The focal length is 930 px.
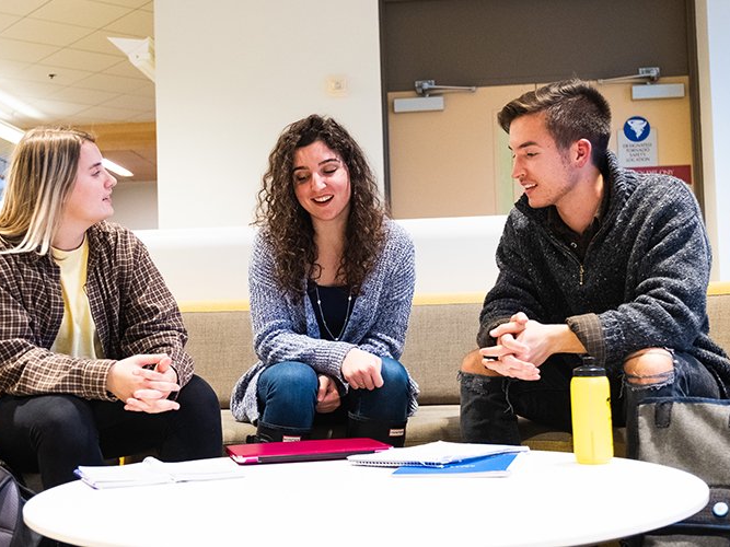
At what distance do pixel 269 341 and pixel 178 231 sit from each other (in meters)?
1.05

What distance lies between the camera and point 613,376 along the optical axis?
211 cm

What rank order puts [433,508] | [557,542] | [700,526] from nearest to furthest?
[557,542] < [433,508] < [700,526]

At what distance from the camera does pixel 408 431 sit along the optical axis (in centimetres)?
235

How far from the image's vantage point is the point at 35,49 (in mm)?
7386

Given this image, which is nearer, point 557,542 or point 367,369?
point 557,542

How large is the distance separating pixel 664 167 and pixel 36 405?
4.47m

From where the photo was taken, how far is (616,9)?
5.60m

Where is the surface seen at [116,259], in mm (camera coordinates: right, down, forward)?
(-635, -35, 2345)

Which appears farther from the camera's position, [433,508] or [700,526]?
[700,526]

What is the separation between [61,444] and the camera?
6.17 ft

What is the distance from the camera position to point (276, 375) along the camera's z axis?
86.3 inches

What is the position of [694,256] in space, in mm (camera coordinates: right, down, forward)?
(720, -37, 2069)

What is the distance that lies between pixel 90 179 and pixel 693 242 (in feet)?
4.73

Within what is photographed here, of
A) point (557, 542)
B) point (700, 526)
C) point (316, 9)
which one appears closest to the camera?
point (557, 542)

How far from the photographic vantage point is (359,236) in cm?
255

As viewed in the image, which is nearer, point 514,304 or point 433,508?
point 433,508

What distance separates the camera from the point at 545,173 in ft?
7.35

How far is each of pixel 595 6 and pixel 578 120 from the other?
3.66 m

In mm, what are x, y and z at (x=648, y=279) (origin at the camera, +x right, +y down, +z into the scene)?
(618, 13, 2058)

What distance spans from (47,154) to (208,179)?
3.03m

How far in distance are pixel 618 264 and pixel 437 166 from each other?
11.4 ft

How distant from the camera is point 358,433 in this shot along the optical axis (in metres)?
2.19
